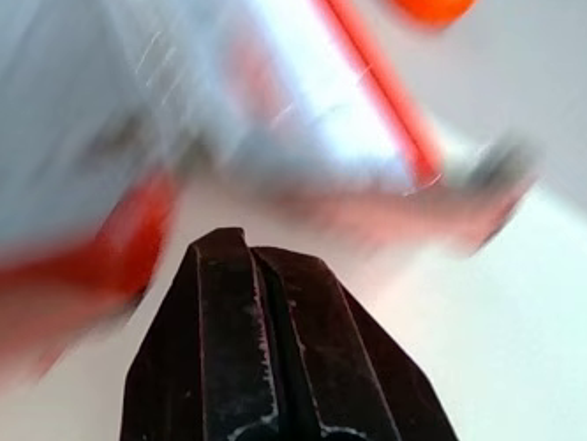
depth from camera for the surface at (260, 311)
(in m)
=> 0.073
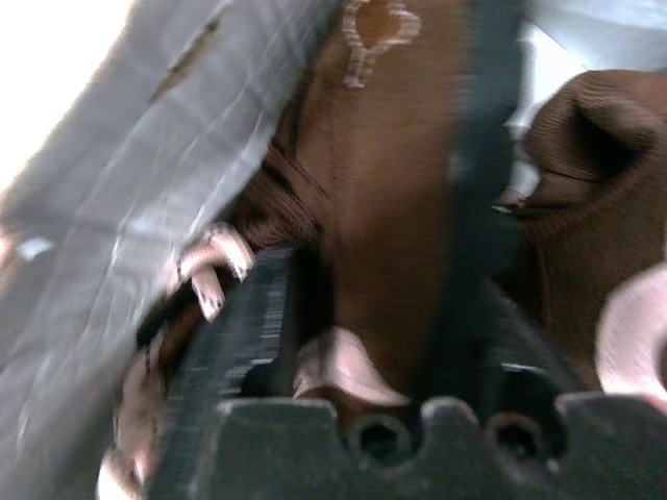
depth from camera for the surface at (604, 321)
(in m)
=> 0.090
